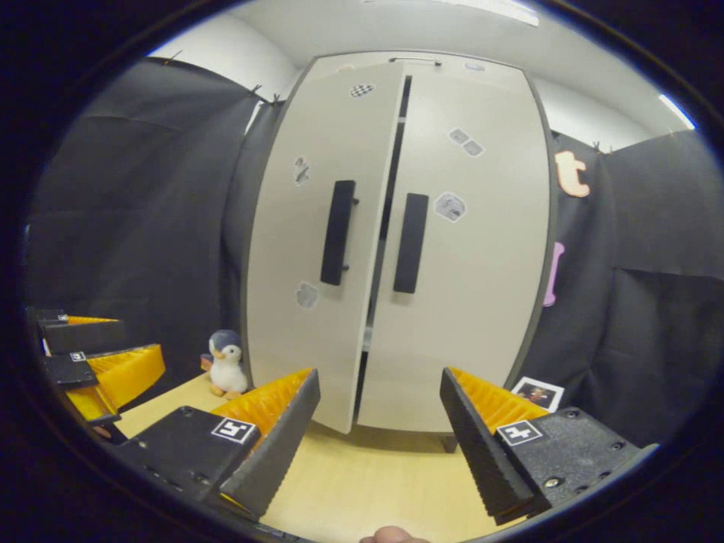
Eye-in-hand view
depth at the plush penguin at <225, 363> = 54 centimetres
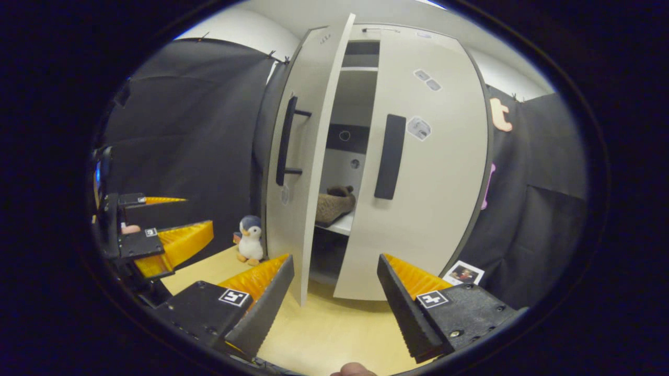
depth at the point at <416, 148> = 25 centimetres
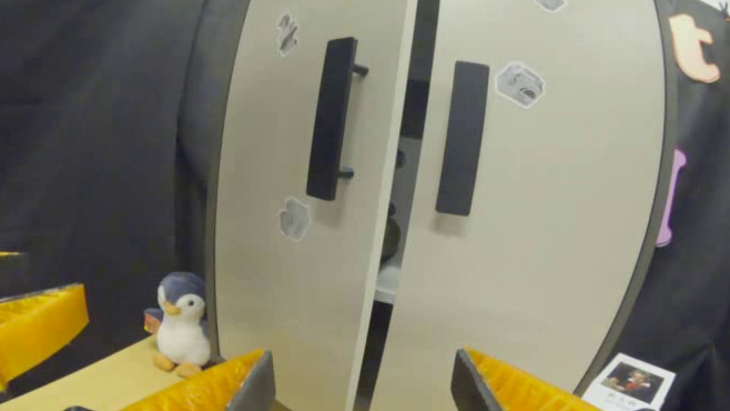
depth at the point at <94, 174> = 76 centimetres
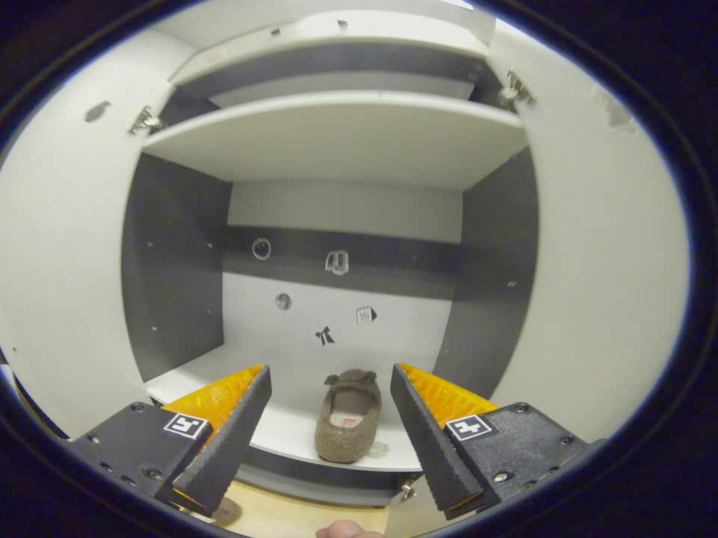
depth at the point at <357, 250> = 46 centimetres
